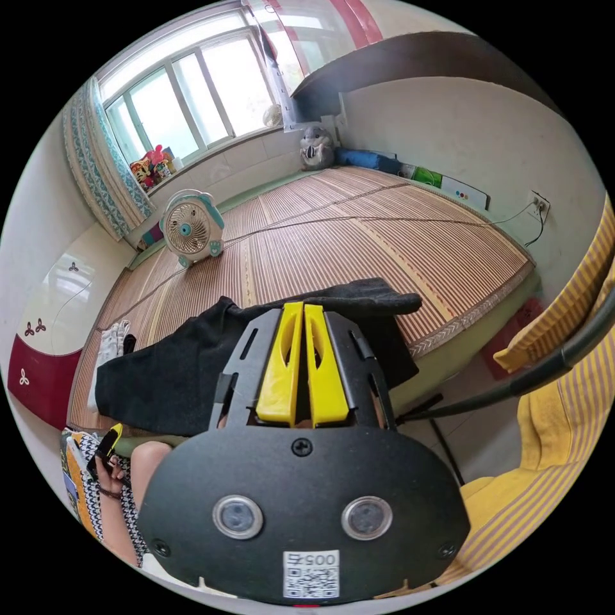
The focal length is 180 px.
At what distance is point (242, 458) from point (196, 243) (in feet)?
3.235

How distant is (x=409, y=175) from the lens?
3.359 feet

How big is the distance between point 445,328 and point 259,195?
5.401ft

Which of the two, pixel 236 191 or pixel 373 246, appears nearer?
pixel 373 246

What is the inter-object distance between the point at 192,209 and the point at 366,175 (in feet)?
3.737

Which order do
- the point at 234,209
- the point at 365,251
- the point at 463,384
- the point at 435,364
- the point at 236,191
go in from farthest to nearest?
the point at 236,191 → the point at 234,209 → the point at 463,384 → the point at 365,251 → the point at 435,364

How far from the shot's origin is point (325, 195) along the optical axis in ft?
3.095

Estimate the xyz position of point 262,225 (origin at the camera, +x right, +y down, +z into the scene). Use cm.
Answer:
(-24.9, -45.5, 88.4)

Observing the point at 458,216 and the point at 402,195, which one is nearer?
the point at 458,216

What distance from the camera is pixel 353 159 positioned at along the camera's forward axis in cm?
121.9

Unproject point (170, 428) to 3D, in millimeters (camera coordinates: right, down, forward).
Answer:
(-403, 343, 362)

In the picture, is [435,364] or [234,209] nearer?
[435,364]

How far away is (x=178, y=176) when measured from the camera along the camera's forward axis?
48.59 inches

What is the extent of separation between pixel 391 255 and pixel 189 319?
70.5 cm

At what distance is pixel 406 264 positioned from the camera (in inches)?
18.81

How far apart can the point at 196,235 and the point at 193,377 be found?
679 millimetres

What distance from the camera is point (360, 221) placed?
662mm

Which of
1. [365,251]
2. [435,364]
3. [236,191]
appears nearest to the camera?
[435,364]

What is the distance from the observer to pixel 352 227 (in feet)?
2.129

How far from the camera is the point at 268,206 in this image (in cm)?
107.9

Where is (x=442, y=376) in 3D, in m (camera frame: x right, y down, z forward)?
(0.337, 0.164, 0.363)

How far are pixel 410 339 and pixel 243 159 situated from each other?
2075mm

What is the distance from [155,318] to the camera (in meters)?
0.670
